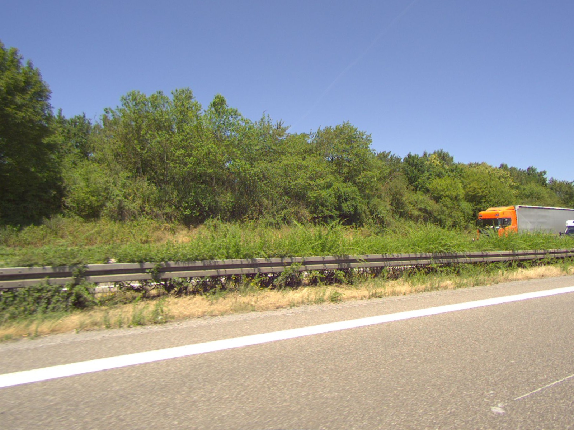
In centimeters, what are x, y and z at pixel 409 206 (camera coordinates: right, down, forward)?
(1510, -95, 4373)

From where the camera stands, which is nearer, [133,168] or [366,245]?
[366,245]

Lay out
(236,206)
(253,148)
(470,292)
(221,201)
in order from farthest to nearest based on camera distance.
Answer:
(253,148)
(236,206)
(221,201)
(470,292)

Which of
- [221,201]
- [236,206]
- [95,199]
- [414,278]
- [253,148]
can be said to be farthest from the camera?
[253,148]

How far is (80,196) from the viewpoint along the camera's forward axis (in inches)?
1007

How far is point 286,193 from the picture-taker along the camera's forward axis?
116 feet

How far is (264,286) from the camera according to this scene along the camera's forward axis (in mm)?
7243

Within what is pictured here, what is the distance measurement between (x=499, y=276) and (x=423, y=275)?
2.78 m

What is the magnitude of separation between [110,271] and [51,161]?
27049 millimetres

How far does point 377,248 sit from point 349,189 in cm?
2890

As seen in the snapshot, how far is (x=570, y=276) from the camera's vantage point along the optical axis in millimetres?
10267

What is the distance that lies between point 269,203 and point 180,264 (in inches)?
1077

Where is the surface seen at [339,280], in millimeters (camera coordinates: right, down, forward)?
(1285, 1520, 8582)

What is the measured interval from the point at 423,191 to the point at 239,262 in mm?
50406

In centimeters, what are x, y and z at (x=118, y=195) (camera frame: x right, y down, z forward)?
(-1242, -140, 2603)

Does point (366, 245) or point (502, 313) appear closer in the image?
point (502, 313)

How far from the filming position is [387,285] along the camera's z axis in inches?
327

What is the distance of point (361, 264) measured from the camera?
888cm

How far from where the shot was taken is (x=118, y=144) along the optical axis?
32.5 metres

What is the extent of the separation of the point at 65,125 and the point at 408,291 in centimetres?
4420

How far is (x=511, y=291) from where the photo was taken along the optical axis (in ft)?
25.6

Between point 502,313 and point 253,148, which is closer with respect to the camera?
point 502,313

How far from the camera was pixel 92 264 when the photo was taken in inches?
228
